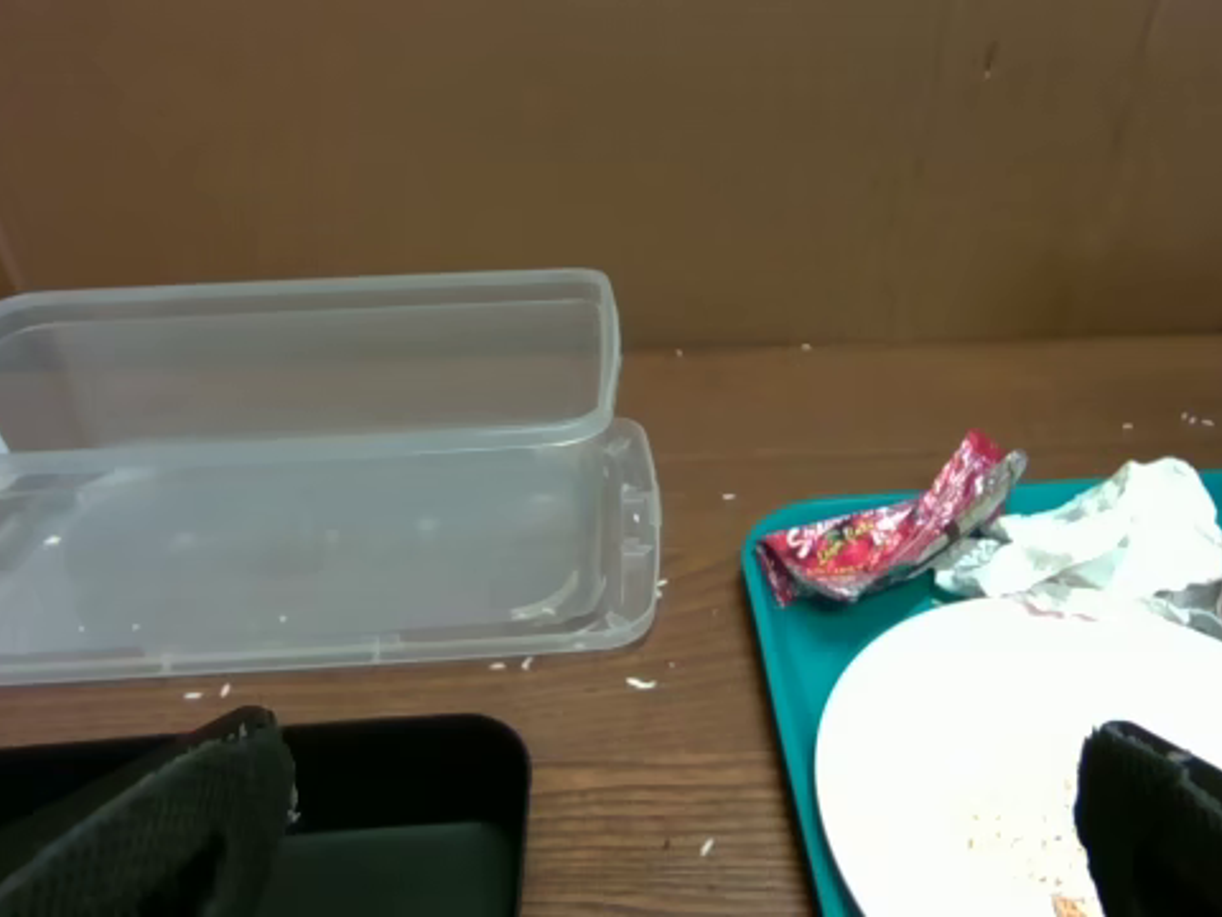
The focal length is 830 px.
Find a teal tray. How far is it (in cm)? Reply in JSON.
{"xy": [813, 632], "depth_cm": 34.8}
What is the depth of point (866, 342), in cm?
62.4
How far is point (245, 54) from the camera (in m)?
0.503
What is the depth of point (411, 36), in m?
0.504
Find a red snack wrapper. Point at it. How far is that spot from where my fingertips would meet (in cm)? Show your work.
Where the fingertips would meet: pixel (678, 754), depth ≈ 9.5 cm
Red snack wrapper: pixel (833, 559), depth ≈ 36.5 cm
Ahead = object depth - fingertip depth = 36.5 - 9.5 = 27.0 cm
Right of the fingertips ≈ 6.5 cm
Down from the fingertips ≈ 0.9 cm
Total distance = sqrt(ahead^2 + right^2 + down^2) = sqrt(27.0^2 + 6.5^2 + 0.9^2) = 27.8 cm
